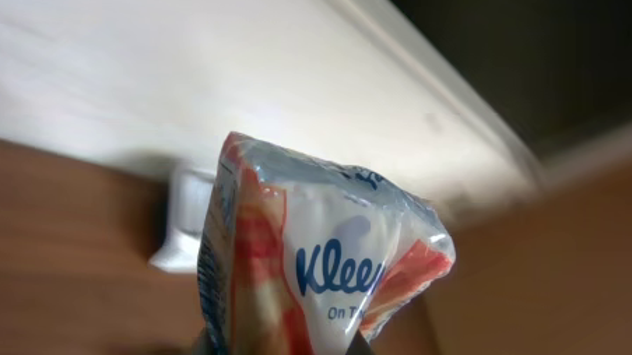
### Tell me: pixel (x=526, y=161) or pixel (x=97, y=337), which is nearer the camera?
Pixel (x=97, y=337).

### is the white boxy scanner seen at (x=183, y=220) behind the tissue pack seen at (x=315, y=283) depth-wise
Yes.

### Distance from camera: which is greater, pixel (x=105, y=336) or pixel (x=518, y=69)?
Pixel (x=518, y=69).

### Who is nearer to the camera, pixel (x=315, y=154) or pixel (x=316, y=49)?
Pixel (x=316, y=49).

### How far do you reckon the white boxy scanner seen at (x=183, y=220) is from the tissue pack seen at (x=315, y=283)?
About 50.8 cm.

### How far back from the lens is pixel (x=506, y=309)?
About 105.2 cm.

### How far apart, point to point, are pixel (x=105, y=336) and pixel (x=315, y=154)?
About 37.4 cm.

